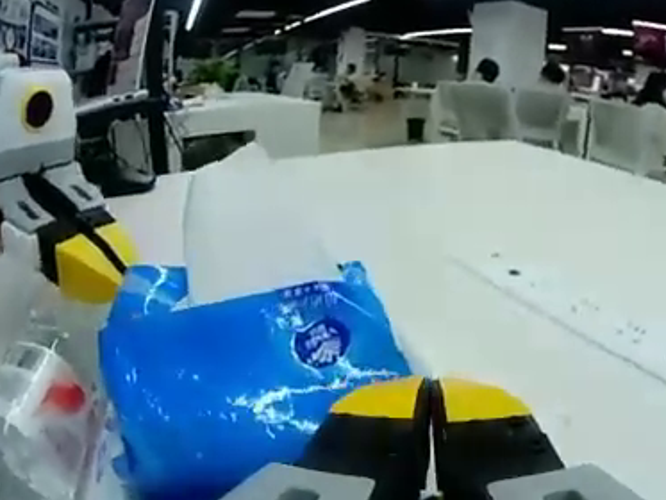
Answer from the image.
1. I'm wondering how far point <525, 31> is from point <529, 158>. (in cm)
408.7 cm
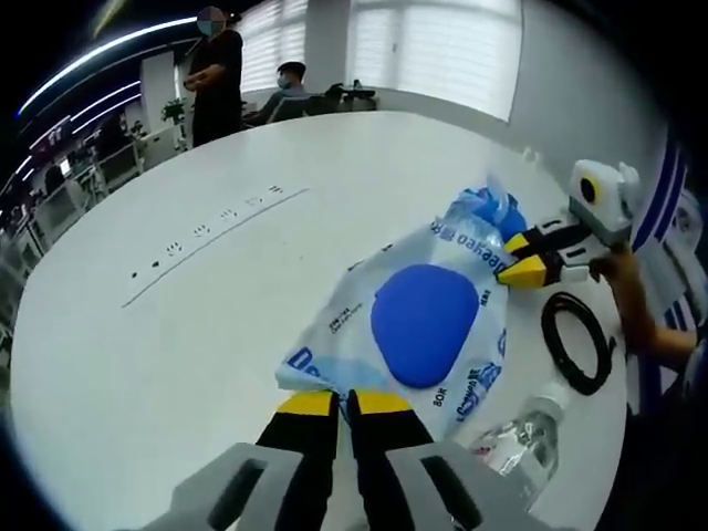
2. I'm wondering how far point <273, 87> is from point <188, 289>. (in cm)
365.2 cm
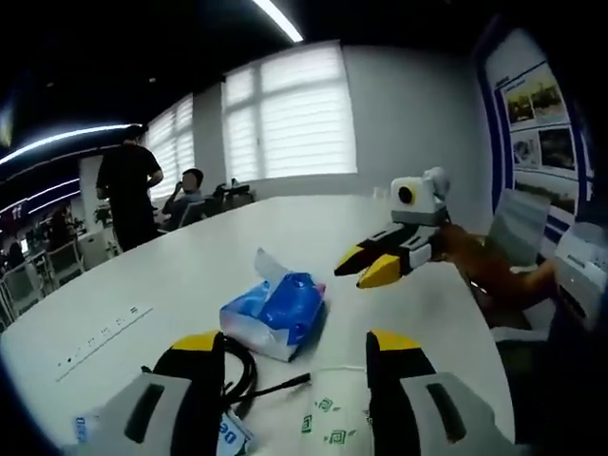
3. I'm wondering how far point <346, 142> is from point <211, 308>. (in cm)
204.9 cm
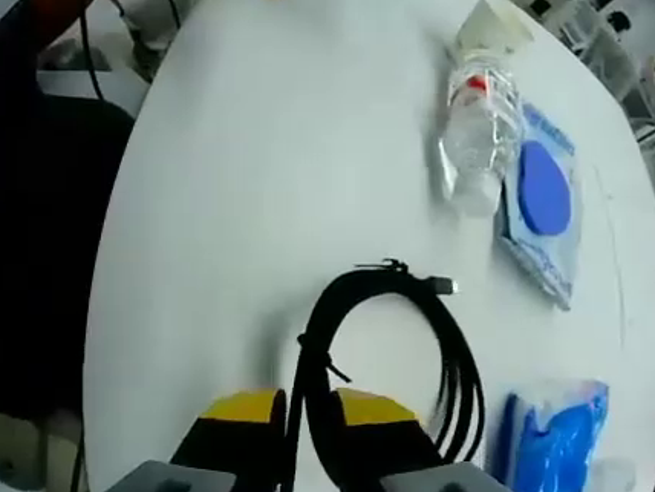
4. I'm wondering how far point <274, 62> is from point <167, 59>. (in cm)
8.3 cm
